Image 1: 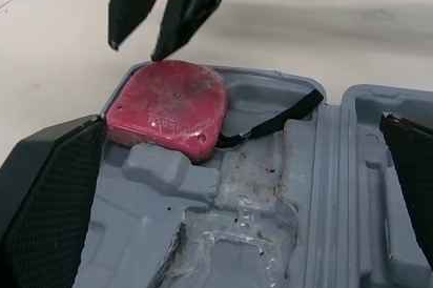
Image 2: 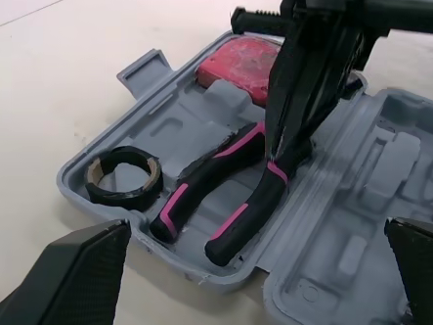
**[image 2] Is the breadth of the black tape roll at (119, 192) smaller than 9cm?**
yep

